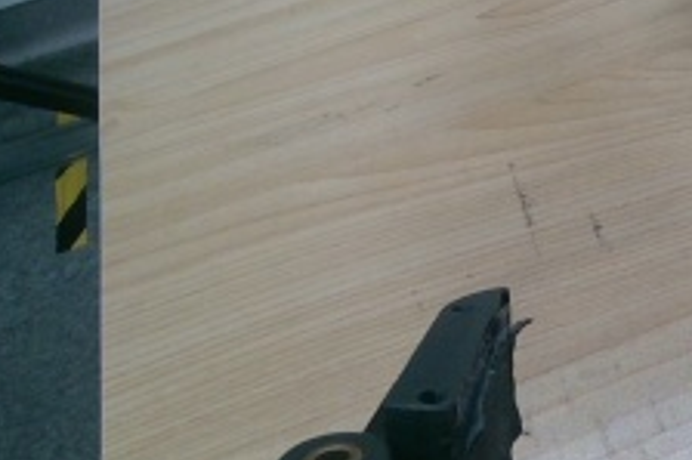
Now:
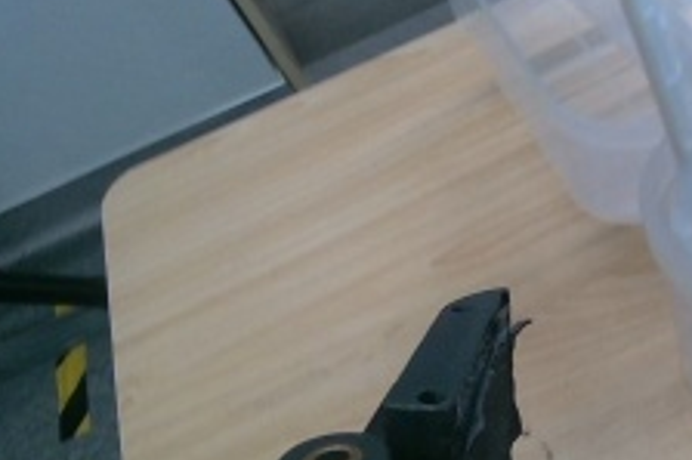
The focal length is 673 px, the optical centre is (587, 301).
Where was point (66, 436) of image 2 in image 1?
[62, 248]
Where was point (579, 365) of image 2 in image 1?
[642, 138]
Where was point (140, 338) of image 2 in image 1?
[133, 61]
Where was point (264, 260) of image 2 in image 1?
out of view
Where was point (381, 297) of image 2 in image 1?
[416, 46]
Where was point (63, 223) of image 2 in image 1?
[70, 31]
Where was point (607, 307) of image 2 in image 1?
[681, 81]
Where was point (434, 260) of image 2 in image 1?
[481, 14]
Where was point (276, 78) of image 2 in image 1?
out of view
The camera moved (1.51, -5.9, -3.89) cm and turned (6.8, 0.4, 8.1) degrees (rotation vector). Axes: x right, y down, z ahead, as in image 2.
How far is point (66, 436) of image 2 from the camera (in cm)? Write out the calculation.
In image 1: (62, 248)
Lens distortion: too large to triangulate
Estimated depth ~ 104.2 cm
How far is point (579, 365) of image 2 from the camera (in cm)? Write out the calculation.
In image 1: (642, 138)
Lens distortion: small
Corrected for the turn = (642, 138) rotated by (-6.8, -0.4, -8.1) degrees = (619, 215)
Shift in y = 215 - 365 = -150 px
Pixels from centre = 215 - 301 = -86 px
Depth = (focal length * move down - pixels from centre * move ahead) / shift = (673 * (-5.9) - (-86) * (-3.89)) / (-150) = (-3970.7 - 334.54) / (-150) = -4305.24 / (-150) = 28.7 cm
